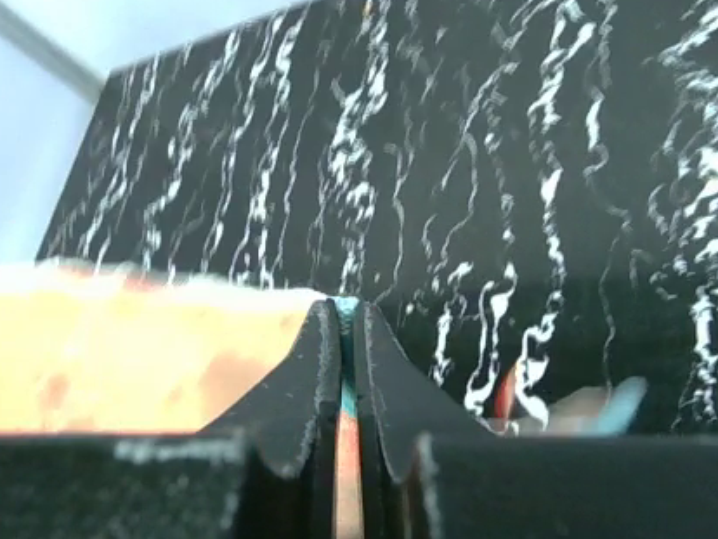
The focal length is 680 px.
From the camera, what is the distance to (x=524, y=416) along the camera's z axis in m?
0.490

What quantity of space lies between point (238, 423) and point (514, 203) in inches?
20.07

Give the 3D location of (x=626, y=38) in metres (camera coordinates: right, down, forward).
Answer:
(0.234, -0.201, 0.580)

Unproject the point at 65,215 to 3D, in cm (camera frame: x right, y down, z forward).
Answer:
(-41.1, -7.5, 94.1)

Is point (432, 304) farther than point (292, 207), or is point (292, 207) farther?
point (292, 207)

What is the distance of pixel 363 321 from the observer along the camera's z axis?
0.436 ft

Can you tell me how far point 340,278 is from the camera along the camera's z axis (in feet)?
2.077

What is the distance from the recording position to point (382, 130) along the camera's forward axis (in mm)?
688

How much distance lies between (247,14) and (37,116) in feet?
1.186

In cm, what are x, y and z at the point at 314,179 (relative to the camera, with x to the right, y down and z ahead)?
(-4.7, -9.5, 71.0)

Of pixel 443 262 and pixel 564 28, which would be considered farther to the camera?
pixel 564 28

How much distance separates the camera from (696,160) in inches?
19.80

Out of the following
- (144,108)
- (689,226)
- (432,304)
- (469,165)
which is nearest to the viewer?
(689,226)

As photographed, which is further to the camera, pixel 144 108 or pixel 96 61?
pixel 96 61

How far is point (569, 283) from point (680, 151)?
0.433 ft

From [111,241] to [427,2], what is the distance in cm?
48.2

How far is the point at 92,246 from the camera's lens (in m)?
0.871

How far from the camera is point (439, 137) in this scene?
643mm

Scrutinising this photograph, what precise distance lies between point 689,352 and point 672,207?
0.112m

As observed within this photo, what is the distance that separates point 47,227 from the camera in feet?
3.123

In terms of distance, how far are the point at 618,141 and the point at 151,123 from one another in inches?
25.00

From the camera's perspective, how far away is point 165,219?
2.670 feet

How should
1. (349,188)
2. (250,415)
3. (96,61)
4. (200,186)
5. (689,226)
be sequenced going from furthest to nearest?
(96,61) > (200,186) > (349,188) > (689,226) > (250,415)
